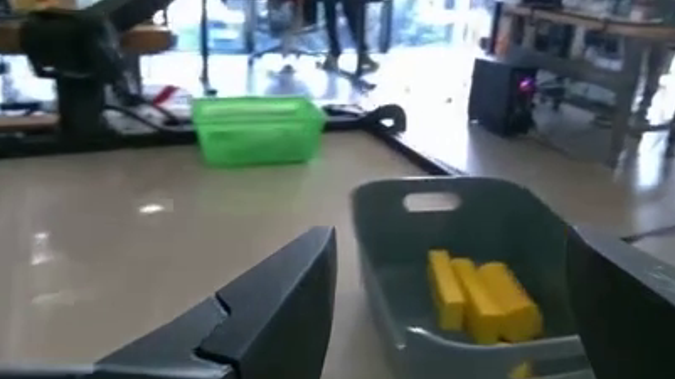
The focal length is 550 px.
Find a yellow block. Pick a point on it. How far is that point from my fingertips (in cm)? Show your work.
Where the fingertips would meet: pixel (465, 254), depth ≈ 10.9 cm
Yellow block: pixel (446, 293), depth ≈ 40.2 cm
Forward = object depth - fingertip depth = 40.2 - 10.9 = 29.3 cm
Right of the fingertips ≈ 1.5 cm
Down from the fingertips ≈ 7.9 cm
Total distance = √(forward² + right² + down²) = √(29.3² + 1.5² + 7.9²) = 30.4 cm
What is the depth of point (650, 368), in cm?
7.7
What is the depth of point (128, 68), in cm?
67.0
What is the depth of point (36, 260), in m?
0.483
